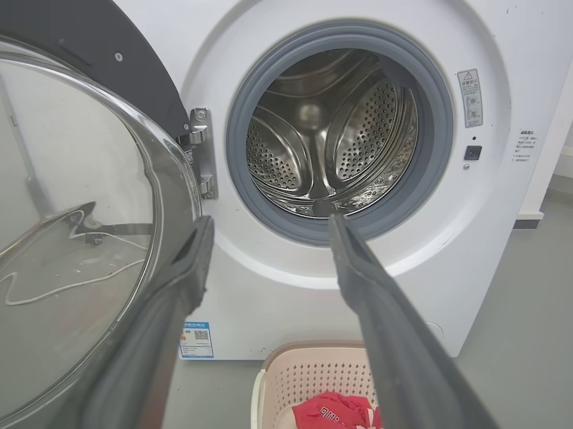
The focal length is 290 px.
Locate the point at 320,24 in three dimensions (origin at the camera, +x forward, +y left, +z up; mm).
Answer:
(376, -45, 251)

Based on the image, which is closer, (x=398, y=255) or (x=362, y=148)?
(x=398, y=255)

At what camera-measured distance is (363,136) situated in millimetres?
839

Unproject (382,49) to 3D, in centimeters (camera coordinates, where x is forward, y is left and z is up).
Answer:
(38.2, -12.7, 21.9)

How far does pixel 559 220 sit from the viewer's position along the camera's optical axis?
1.258 metres

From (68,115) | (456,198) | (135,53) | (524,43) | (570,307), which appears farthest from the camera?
(570,307)

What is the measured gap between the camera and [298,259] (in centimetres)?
53.6

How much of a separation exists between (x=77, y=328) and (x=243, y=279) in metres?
0.289

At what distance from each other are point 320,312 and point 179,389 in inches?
13.15

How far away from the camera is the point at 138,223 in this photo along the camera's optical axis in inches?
12.10

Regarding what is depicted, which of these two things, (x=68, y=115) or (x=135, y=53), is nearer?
(x=68, y=115)

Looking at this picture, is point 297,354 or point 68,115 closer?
point 68,115

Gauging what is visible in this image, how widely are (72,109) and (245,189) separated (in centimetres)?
27.8

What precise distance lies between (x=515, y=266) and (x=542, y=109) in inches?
30.69

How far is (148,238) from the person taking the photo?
1.063 feet

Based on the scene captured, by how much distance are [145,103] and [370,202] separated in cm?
39.4

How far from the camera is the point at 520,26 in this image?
0.360 metres

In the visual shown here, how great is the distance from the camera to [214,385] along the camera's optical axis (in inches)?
24.27

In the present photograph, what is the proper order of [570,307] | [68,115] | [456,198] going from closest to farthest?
[68,115] → [456,198] → [570,307]

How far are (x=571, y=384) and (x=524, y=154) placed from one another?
0.561m

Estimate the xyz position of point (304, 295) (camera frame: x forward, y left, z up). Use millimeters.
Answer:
(552, -32, -152)

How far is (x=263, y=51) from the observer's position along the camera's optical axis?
1.272ft

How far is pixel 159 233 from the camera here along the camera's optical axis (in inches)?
13.04
